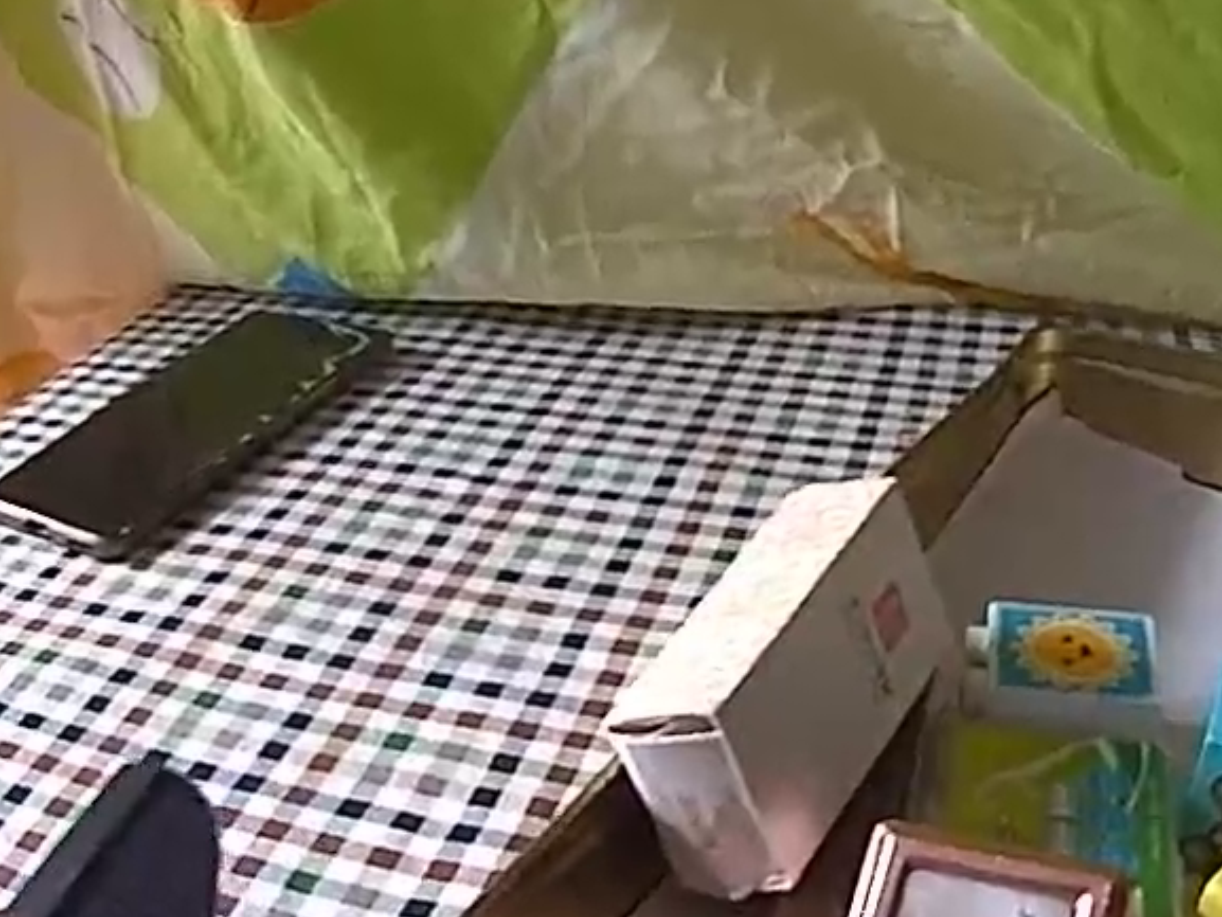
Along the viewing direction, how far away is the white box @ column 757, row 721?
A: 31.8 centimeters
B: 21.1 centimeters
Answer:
B
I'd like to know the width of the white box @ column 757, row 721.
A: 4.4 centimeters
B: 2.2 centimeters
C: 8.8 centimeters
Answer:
A
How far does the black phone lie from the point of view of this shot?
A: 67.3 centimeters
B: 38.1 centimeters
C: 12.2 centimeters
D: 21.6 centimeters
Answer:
B
